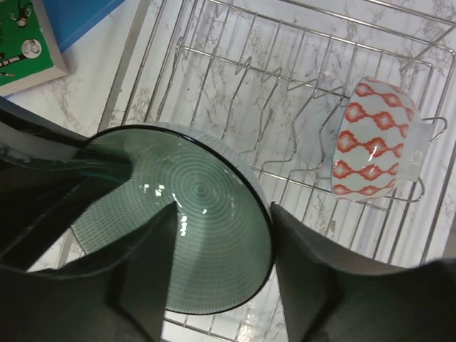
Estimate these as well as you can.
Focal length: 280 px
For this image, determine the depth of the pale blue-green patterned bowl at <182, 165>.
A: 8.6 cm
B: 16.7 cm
B
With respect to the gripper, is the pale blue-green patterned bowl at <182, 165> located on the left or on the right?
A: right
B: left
B
